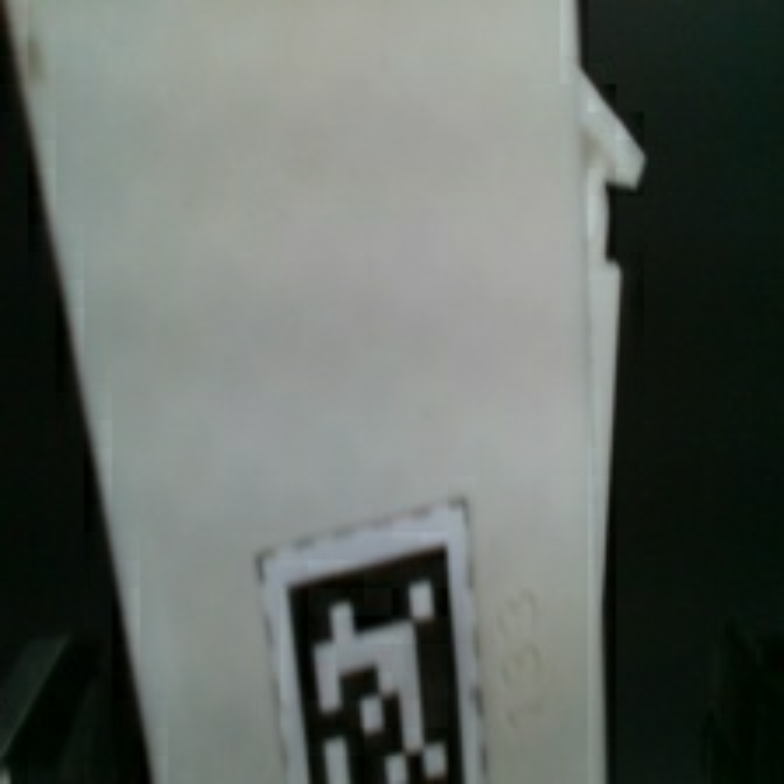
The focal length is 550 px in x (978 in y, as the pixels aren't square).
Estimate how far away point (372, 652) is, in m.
0.07
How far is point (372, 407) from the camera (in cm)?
6.2
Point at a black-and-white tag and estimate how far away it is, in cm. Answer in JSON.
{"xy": [372, 631], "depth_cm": 6.6}
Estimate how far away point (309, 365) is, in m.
0.06
